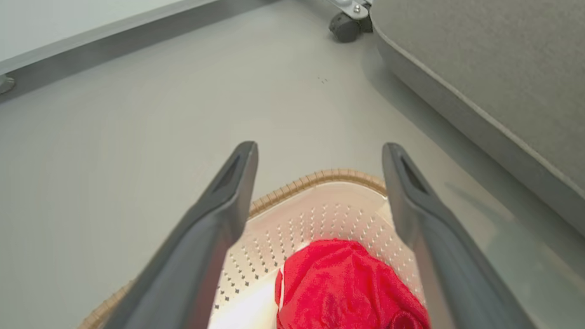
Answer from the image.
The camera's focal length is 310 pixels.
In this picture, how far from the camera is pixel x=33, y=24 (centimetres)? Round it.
44 cm
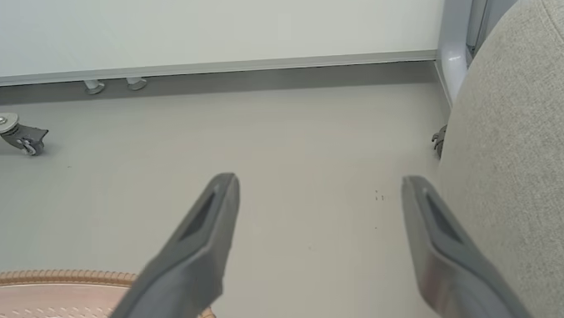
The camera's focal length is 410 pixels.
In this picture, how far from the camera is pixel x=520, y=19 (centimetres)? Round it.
29 cm
